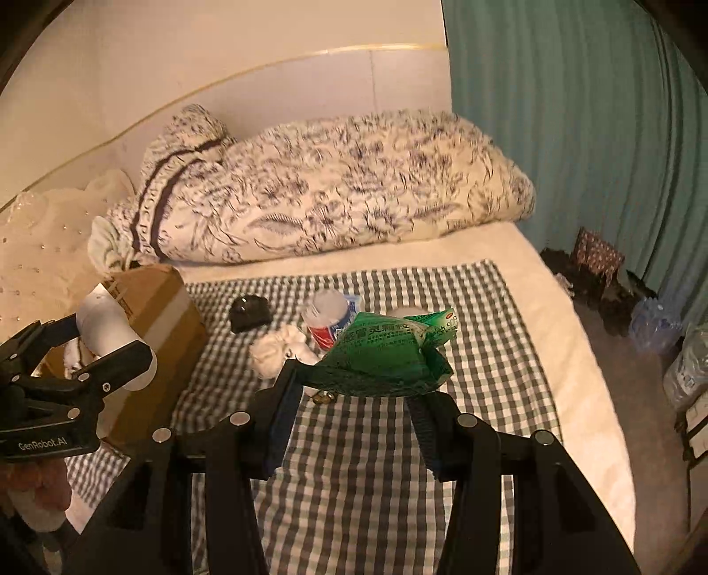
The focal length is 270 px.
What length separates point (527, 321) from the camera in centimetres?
36.4

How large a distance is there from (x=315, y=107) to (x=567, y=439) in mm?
1353

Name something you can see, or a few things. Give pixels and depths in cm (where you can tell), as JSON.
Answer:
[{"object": "bottle", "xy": [113, 334]}, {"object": "checked cloth", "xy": [367, 465], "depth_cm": 25.5}, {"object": "crumpled tissue", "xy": [277, 350], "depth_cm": 36.3}, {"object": "green packet", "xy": [385, 354], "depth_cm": 10.0}, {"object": "box", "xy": [155, 319], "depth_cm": 30.5}]

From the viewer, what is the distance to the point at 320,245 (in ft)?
1.895

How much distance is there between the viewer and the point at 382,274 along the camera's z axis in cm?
49.4

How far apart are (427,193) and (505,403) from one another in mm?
459

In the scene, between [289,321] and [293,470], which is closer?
[293,470]

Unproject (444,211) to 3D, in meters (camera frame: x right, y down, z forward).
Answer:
(0.202, -0.189, 0.561)

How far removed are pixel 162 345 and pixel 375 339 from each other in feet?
1.149

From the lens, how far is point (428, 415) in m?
0.082

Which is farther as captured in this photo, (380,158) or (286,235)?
(380,158)

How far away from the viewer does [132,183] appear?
4.198 feet

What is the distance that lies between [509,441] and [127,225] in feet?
2.932

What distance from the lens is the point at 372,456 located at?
264 millimetres

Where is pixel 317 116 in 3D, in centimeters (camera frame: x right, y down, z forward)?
(-16.0, -81.5, 102.8)

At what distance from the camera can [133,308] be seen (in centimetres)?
42.9

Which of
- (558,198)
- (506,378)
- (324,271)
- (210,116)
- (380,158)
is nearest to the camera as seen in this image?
(506,378)

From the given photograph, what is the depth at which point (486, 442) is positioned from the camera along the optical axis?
6.2 centimetres
